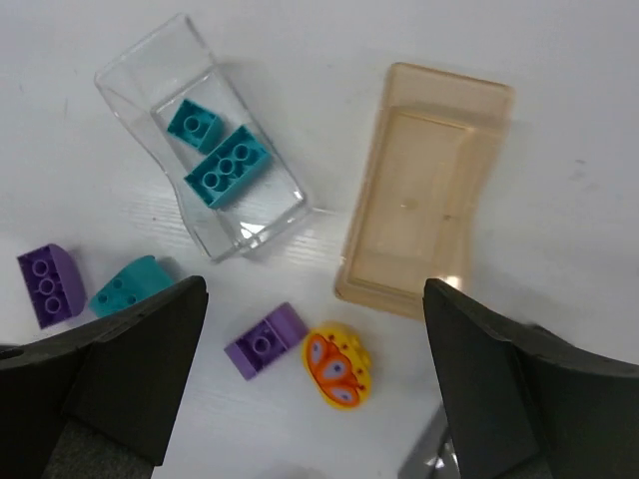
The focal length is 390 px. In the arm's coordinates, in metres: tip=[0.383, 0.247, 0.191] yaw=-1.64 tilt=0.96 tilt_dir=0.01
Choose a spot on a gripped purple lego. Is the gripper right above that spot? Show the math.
Gripped purple lego: at (281, 329)
Spot straight below the gripper: (345, 277)
Error right in the image ≈ -0.048 m
Error up in the image ≈ -0.039 m
Image right, in the arm's axes = (cos(yaw), sin(yaw)) = (cos(-1.64), sin(-1.64)) = (-0.069, -0.998)
Image up, in the arm's axes = (-sin(yaw), cos(yaw)) = (0.998, -0.069)
Move = error right × image right + error up × image up = -0.048 × (-0.069, -0.998) + (-0.039) × (0.998, -0.069) = (-0.036, 0.051) m
Goal = tip + move = (0.383, 0.247) + (-0.036, 0.051) = (0.347, 0.298) m
Distance to move = √((-0.036)² + 0.051²) = 0.062 m
Lined up (within 0.02 m)? 0.062 ≥ 0.02, so no
